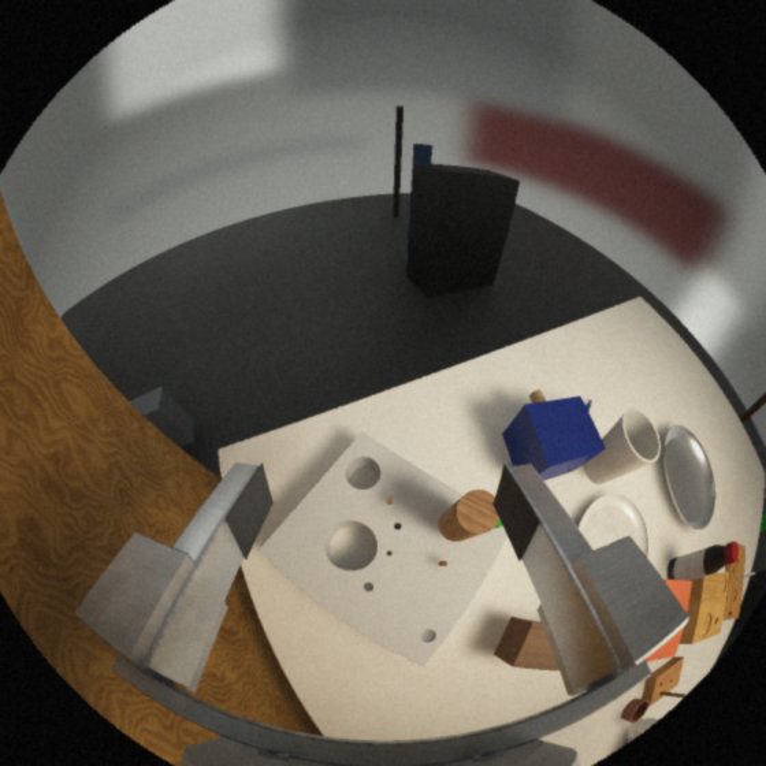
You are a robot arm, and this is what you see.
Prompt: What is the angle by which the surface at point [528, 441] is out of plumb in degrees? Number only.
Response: 0

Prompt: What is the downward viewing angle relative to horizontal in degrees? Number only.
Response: 52

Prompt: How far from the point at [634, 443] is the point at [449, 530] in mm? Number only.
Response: 283

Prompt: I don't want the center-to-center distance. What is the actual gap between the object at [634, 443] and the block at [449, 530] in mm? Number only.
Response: 148

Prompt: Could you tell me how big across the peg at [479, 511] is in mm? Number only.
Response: 35

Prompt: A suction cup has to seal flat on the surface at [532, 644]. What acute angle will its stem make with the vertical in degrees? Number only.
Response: 1

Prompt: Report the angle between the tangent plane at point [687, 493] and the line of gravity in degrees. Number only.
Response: 90

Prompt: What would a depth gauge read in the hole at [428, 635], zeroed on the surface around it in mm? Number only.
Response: 6

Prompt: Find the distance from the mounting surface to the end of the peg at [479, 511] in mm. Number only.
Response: 66

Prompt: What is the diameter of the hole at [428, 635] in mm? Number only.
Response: 14

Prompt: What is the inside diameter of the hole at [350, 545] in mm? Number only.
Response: 49

